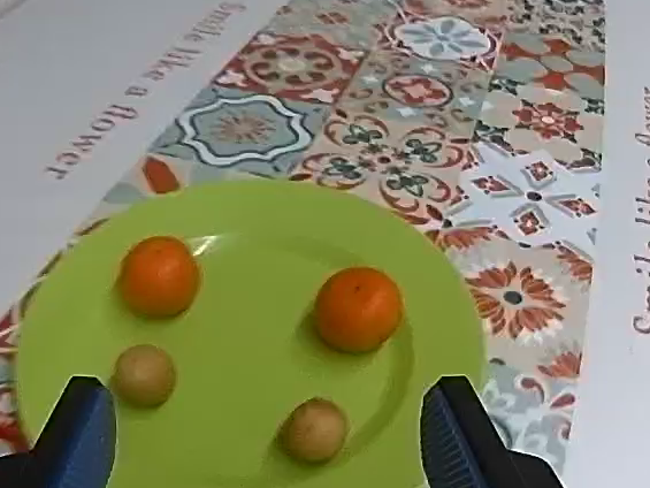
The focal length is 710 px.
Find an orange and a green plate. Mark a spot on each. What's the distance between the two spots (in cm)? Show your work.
Orange: at (357, 303), depth: about 31.7 cm
Green plate: at (203, 480), depth: about 27.7 cm
Gap across the image: about 9.7 cm
Depth gap = 31.7 - 27.7 = 4.0 cm
Distance = sqrt(gap across the image^2 + depth gap^2) = sqrt(9.7^2 + 4.0^2) = 10.5 cm
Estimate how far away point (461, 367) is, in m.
0.303
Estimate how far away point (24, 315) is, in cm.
33.1
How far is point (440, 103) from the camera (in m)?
0.501
